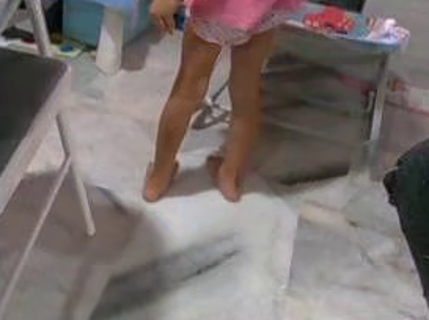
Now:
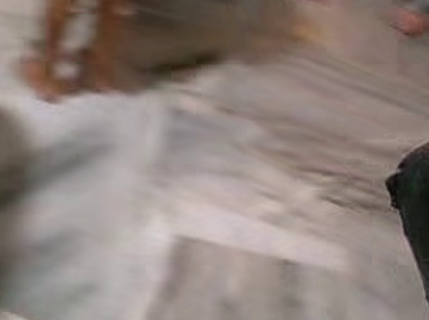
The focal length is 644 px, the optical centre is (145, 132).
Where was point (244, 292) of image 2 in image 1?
out of view
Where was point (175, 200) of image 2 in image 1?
[310, 311]
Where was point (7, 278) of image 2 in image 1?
out of view
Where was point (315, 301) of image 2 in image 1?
out of view
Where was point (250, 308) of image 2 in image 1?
out of view
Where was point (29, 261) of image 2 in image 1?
out of view
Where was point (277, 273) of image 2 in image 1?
out of view
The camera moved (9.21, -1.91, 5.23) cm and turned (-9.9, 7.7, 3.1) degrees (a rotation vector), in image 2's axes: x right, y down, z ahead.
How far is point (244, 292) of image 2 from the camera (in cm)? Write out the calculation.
Match in image 1: out of view, so can't triangulate
Estimated depth ≈ 104.0 cm
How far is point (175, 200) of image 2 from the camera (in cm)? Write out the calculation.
Match in image 1: (310, 311)
Lens distortion: small
With the camera's turn undone = (310, 311) rotated by (9.9, -7.7, -3.1) degrees = (223, 186)
Disparity in x = 223 - 175 = 48 px
Pixels from centre = 223 - 145 = 78 px
Depth = (focal length × move right - pixels from centre × move ahead) / disparity = (644 × 9.21 - 78 × 5.23) / 48 = (5931.24 - 407.94) / 48 = 5523.3 / 48 = 115.1 cm
